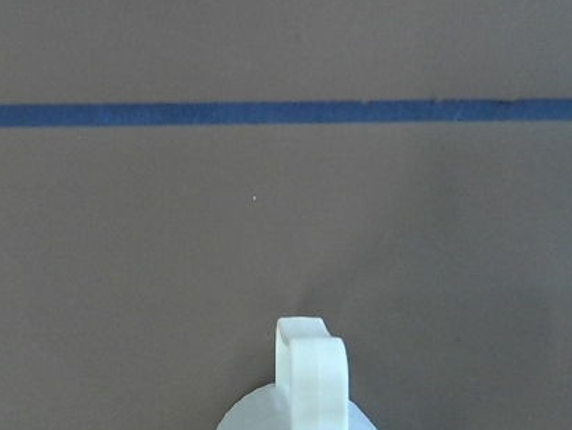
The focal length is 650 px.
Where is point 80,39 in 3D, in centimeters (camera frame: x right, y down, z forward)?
(-8.4, -7.1, 26.3)

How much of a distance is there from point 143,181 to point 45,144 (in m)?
0.042

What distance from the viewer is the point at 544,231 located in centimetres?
27.8

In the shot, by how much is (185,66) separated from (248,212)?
0.065 metres

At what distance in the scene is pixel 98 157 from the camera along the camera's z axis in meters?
0.264

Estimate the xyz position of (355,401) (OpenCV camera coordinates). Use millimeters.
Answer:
(29, 78, 272)

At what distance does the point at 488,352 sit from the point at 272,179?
11.6 cm

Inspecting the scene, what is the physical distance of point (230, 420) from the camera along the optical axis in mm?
250

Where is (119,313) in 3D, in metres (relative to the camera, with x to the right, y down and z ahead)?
(-0.068, 0.040, 0.264)

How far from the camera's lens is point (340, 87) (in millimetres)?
271

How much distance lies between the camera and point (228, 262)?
26.7 cm

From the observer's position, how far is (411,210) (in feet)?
0.896

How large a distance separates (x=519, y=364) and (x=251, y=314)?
0.115 meters

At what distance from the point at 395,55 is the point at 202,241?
11.1cm

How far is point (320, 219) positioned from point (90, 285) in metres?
0.098

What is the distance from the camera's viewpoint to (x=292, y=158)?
270 mm

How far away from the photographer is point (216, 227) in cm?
26.7

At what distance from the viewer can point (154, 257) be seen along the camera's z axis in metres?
0.265
